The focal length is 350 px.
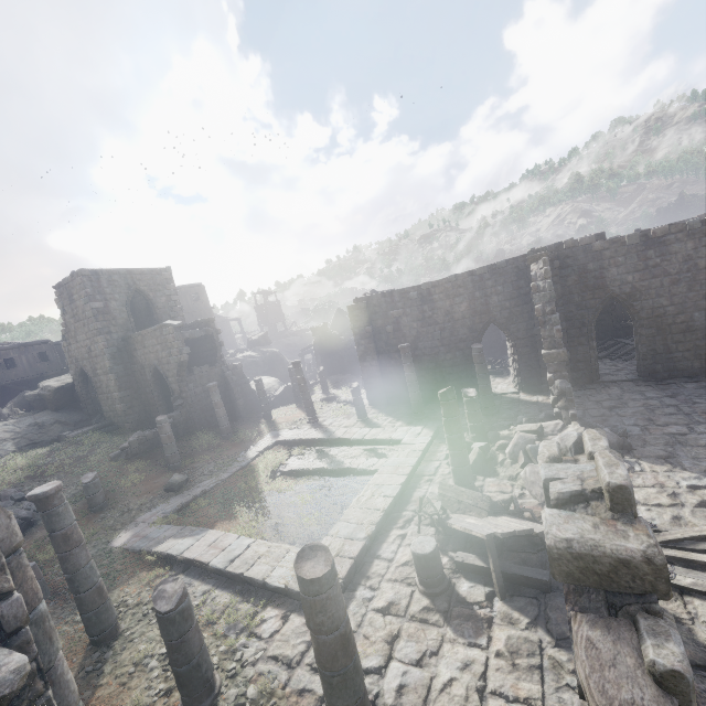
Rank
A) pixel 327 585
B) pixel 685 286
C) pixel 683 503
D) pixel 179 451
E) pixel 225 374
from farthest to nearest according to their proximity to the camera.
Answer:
1. pixel 225 374
2. pixel 179 451
3. pixel 685 286
4. pixel 683 503
5. pixel 327 585

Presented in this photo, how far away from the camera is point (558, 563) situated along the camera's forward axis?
2869 millimetres

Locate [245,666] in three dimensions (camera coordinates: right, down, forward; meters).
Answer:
(-2.08, 6.08, 6.84)

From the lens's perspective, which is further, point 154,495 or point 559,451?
point 154,495

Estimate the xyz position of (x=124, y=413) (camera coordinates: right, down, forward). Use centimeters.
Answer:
(-1482, 389, 2286)

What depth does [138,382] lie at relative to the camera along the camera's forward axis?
2330 cm

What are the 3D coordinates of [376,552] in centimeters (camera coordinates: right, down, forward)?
(62, 519, 920)

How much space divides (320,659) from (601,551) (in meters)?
3.56

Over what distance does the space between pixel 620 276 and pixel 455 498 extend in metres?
13.0

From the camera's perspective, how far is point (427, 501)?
9461 mm

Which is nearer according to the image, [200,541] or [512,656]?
[512,656]

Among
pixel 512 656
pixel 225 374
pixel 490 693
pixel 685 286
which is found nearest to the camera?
pixel 490 693

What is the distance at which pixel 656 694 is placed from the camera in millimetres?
2229

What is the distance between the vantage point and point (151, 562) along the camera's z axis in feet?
35.1

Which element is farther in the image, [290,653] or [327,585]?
[290,653]

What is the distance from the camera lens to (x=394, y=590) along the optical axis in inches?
309

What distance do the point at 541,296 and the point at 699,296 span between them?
7.51m

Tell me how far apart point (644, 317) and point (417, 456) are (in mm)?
12054

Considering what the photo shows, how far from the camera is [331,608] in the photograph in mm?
4242

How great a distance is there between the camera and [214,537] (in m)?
10.9

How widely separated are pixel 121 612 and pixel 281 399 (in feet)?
65.5

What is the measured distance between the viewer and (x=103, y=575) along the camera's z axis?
1056 centimetres

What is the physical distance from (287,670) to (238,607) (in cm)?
227
